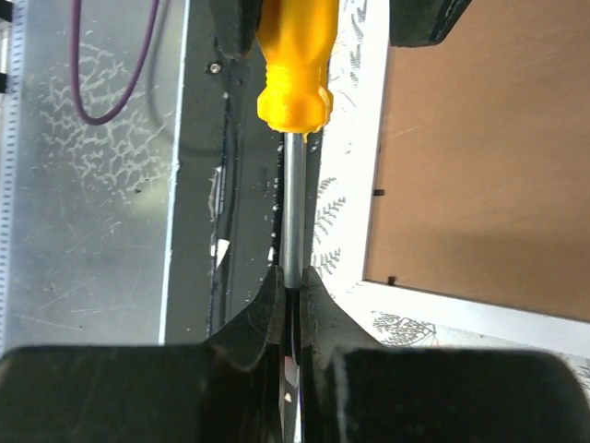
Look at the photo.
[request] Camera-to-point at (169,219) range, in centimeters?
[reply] 39.9 centimeters
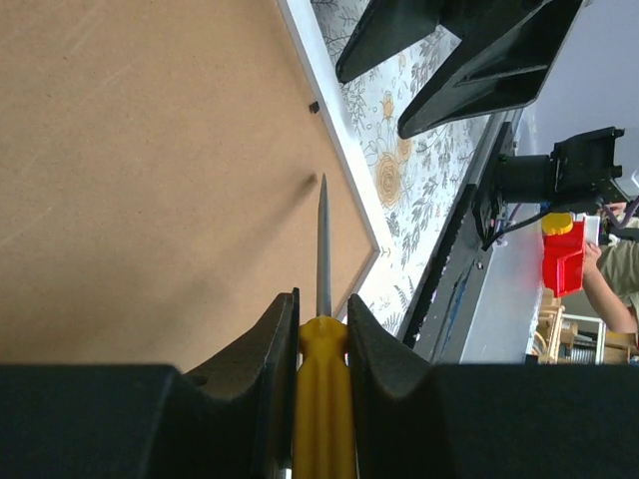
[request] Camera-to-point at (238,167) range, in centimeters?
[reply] 17.0 centimeters
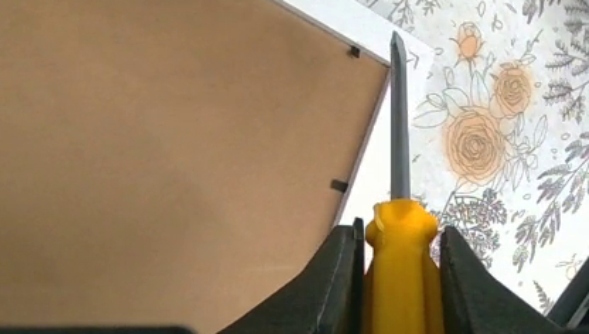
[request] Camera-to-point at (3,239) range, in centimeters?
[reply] 21.9 centimeters
